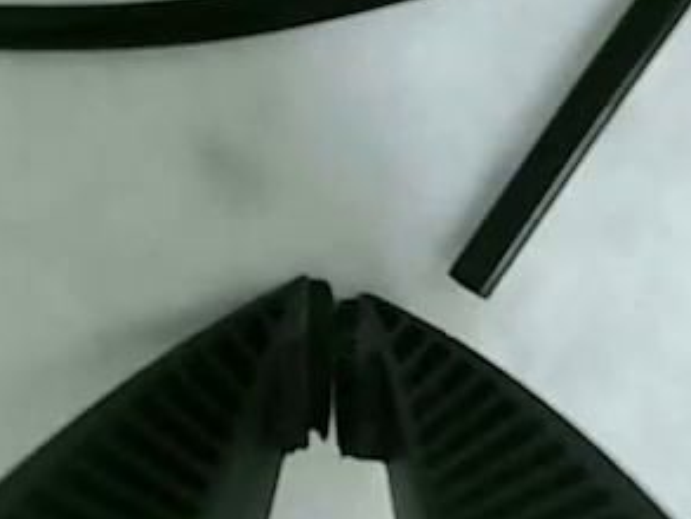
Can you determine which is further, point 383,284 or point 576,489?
point 383,284

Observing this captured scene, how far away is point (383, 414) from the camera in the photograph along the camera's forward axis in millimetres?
116

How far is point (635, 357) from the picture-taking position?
0.14m

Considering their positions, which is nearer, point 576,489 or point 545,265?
point 576,489

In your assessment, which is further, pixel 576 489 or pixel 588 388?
pixel 588 388

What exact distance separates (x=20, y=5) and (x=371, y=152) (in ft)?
0.14

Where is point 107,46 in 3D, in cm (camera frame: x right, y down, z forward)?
(-2.7, -2.4, 11.8)

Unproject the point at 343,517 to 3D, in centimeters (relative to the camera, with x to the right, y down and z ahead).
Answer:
(0.0, 3.5, 15.1)

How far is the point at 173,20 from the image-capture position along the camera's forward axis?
11.6 centimetres

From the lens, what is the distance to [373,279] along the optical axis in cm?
13.6

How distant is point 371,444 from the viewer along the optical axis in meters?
0.12

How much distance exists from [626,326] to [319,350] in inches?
1.73

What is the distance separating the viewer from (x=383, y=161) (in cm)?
12.9

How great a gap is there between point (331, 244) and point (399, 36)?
0.090ft

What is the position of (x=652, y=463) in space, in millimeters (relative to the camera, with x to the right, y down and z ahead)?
(42, 28, 150)

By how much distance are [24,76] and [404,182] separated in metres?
0.05

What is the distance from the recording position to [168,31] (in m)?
0.12

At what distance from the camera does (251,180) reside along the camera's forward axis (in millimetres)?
130

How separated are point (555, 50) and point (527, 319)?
3.6 centimetres

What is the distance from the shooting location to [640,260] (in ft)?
0.46

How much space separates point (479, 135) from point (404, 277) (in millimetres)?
21
